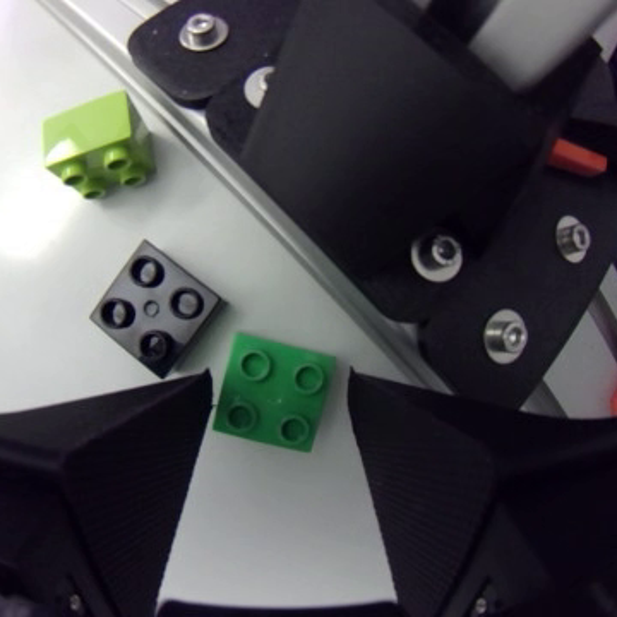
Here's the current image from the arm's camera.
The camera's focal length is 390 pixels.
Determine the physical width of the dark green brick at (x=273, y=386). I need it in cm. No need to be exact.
3 cm.
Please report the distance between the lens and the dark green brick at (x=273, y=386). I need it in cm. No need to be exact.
11 cm.
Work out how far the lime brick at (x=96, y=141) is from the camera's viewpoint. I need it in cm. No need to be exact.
11 cm.
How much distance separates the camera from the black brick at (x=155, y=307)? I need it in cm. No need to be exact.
12 cm.
